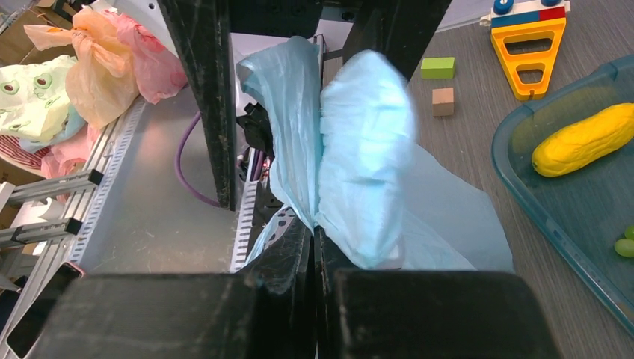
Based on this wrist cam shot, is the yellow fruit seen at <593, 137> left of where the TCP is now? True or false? false
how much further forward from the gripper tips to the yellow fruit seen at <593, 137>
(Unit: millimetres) About 186 mm.
